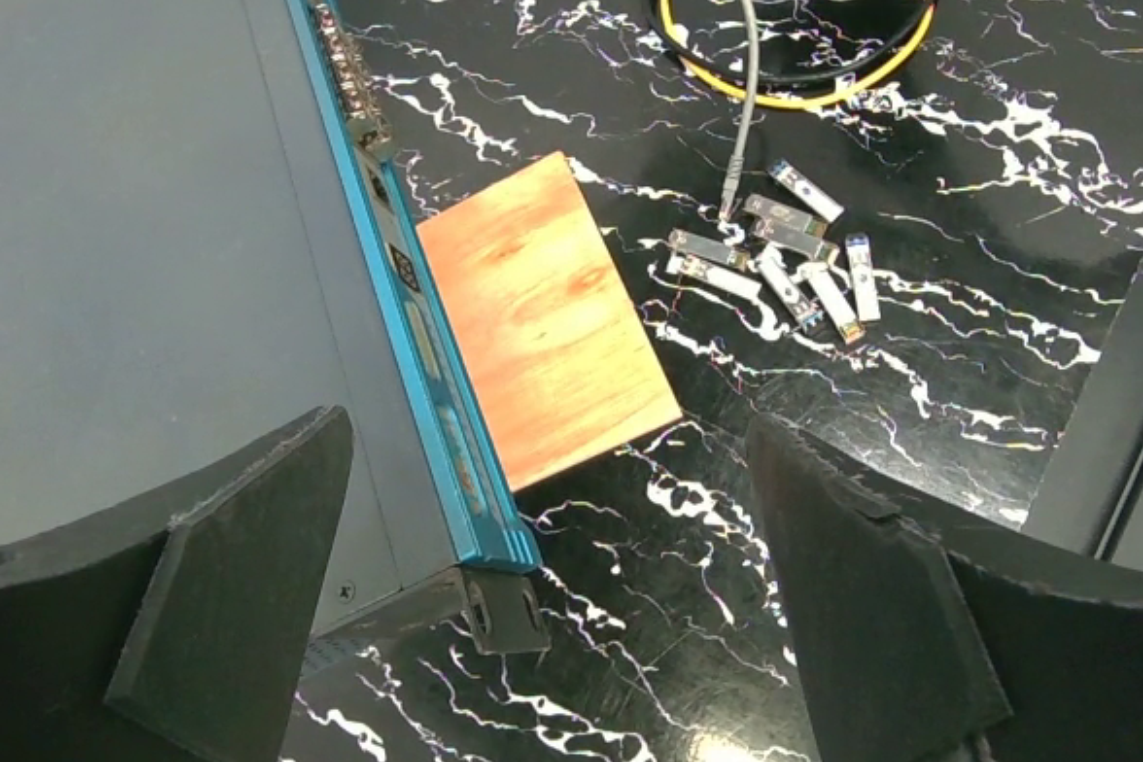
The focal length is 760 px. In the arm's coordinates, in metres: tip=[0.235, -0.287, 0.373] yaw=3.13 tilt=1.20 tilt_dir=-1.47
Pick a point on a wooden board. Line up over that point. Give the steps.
Wooden board: pixel (566, 378)
Where the gripper would land: (716, 538)
Gap right in the picture ≈ -0.095 m
Gap up in the picture ≈ 0.107 m
Picture right, in the arm's axes = (cos(yaw), sin(yaw)) = (cos(3.13), sin(3.13)) = (-1.000, 0.012)
Picture up, in the arm's axes = (-sin(yaw), cos(yaw)) = (-0.012, -1.000)
Move = gap right × picture right + gap up × picture up = -0.095 × (-1.000, 0.012) + 0.107 × (-0.012, -1.000) = (0.094, -0.108) m
Goal = tip + move = (0.235, -0.287) + (0.094, -0.108) = (0.329, -0.395) m
Distance to move = √(0.094² + (-0.108)²) = 0.143 m
Lined up before moving (within 0.02 m)? 0.143 ≥ 0.02, so no
